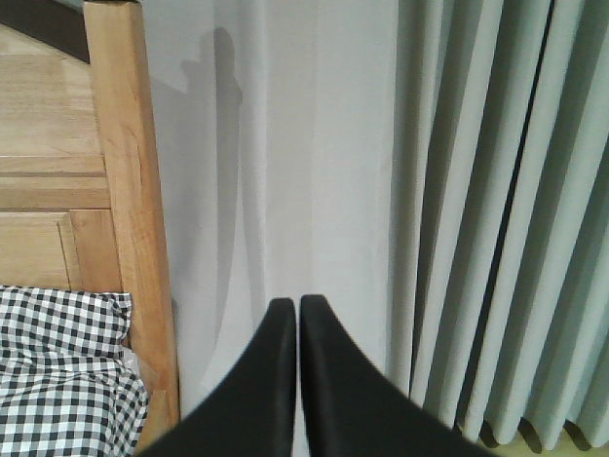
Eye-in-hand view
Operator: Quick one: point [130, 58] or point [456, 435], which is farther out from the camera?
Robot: Point [130, 58]
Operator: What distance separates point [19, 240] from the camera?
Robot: 74.6 cm
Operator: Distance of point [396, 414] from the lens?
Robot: 7.1 cm
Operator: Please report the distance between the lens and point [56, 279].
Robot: 77.6 cm
